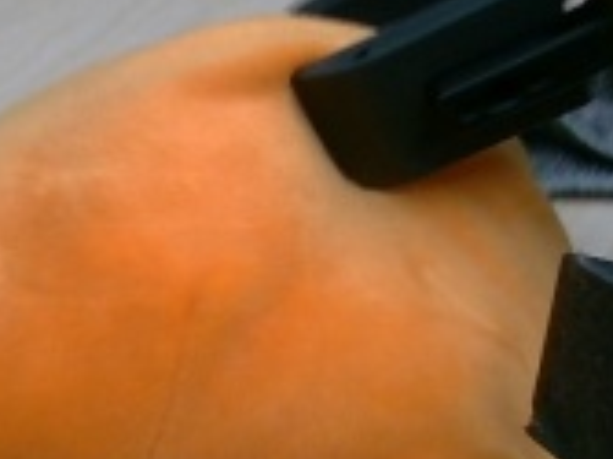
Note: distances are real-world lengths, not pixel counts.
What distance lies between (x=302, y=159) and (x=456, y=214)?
0.02 meters

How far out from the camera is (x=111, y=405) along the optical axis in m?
0.09

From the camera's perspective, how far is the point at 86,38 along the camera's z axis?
38.5 centimetres

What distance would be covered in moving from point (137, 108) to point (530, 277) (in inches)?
2.30

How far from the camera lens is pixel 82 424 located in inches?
3.47

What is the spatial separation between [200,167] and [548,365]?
0.05m

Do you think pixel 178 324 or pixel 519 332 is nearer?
pixel 178 324

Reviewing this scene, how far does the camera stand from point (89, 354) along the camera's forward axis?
90 millimetres

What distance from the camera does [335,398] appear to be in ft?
0.30

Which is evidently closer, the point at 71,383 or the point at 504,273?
the point at 71,383

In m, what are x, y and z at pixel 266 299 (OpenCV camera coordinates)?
(-0.005, 0.008, 0.094)

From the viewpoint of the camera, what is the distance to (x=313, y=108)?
0.407ft

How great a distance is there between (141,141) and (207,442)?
3.8cm

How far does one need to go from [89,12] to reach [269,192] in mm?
335

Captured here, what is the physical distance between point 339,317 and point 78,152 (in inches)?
1.49

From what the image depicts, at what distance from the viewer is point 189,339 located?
91mm

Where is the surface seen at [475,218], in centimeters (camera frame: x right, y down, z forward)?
(2.3, -0.2, 12.1)

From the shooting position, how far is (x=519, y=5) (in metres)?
0.12

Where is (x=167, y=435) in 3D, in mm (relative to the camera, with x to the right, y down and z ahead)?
(-16, 23, 88)

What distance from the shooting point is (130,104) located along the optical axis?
102 millimetres
